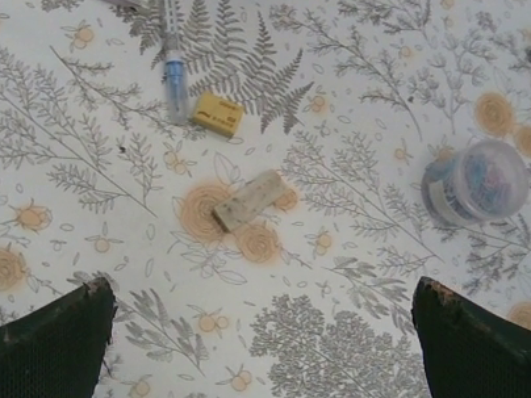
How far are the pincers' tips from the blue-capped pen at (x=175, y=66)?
approx. 26.1 cm

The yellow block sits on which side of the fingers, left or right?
left

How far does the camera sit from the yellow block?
approx. 36.8 cm

